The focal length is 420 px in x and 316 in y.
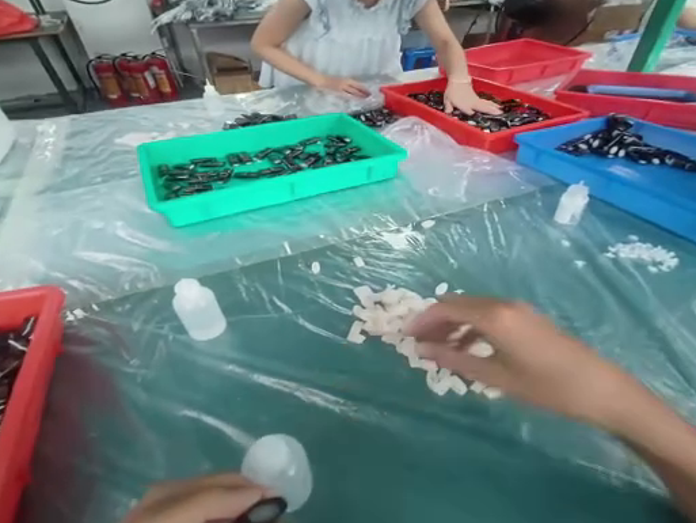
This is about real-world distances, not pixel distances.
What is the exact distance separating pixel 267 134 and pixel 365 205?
32.6cm

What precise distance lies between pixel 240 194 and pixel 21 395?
0.345 metres

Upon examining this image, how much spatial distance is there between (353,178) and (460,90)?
1.443ft

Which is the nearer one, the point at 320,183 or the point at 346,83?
the point at 320,183

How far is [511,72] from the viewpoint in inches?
37.12

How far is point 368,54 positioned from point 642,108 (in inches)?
25.69

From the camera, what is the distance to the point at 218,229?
1.829ft

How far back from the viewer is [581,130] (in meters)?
0.687

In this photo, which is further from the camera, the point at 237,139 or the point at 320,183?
the point at 237,139

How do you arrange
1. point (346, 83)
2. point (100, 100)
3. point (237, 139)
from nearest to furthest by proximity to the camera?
point (237, 139)
point (346, 83)
point (100, 100)

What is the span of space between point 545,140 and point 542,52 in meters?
0.708

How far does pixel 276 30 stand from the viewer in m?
0.837

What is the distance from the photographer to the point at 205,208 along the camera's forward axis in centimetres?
55.9

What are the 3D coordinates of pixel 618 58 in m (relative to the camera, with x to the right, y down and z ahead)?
(0.782, -0.764, 1.076)

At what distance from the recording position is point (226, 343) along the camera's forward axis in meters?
0.423

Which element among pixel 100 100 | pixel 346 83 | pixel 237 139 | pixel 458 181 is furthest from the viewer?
pixel 100 100

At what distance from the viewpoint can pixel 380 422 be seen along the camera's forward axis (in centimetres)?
36.0

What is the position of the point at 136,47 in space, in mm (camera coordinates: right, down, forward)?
(-1413, -1863, 2484)

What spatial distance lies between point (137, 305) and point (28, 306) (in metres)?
0.092

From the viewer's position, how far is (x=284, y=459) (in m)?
0.277

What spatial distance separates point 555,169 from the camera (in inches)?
25.03

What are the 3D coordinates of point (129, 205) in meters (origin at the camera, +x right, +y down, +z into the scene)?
(-0.316, -0.109, 0.605)
